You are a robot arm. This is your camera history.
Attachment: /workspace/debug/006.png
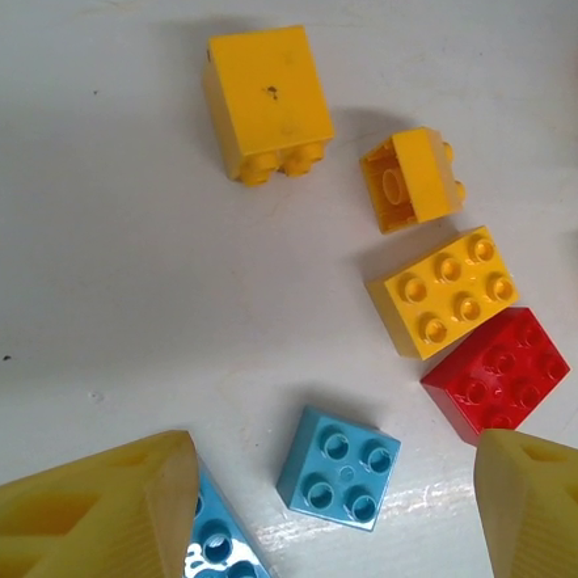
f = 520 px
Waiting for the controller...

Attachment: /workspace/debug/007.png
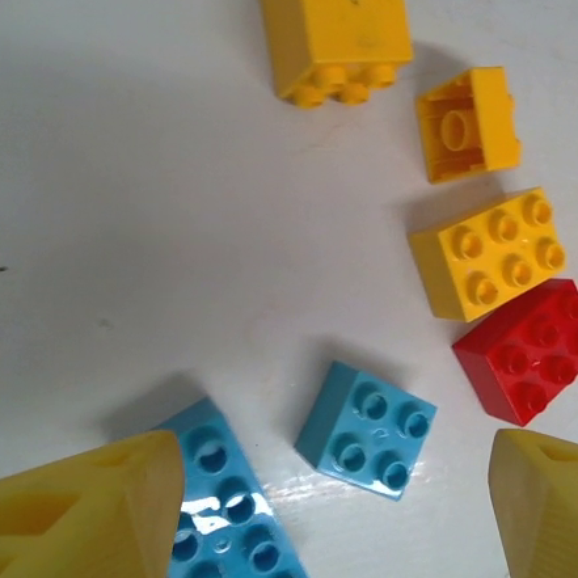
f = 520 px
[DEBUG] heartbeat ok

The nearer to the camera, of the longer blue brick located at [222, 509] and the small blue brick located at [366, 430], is the longer blue brick.
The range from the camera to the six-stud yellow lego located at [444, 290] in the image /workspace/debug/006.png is nineteen centimetres.
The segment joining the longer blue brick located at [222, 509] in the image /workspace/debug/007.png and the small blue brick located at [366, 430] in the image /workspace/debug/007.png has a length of five centimetres.
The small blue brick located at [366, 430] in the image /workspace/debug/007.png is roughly four centimetres across.
